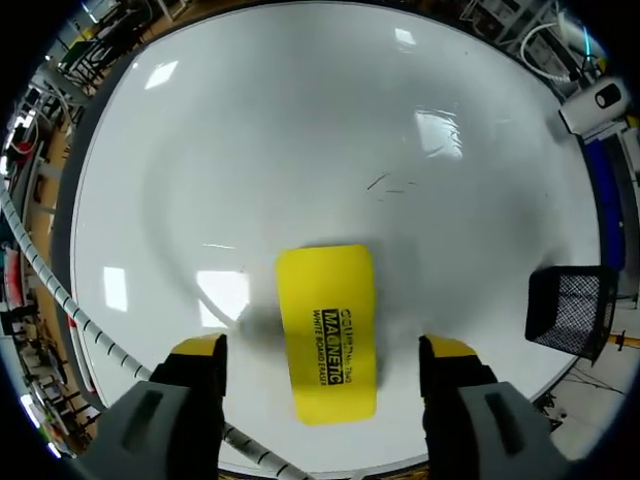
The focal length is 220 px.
camera range to the eraser @ <329, 322> ... 0.093m.
nearer item, pixel <322, 396> vs pixel <386, 339> ... Pixel <322, 396>.
pixel <392, 227> depth ... 0.137m.
measured distance the eraser @ <329, 322> to pixel <373, 108> ... 0.155m.
estimated depth of pixel <261, 134> ... 0.142m.
pixel <373, 108> depth estimate ... 0.146m.
pixel <210, 133> depth (from camera) ... 0.142m.
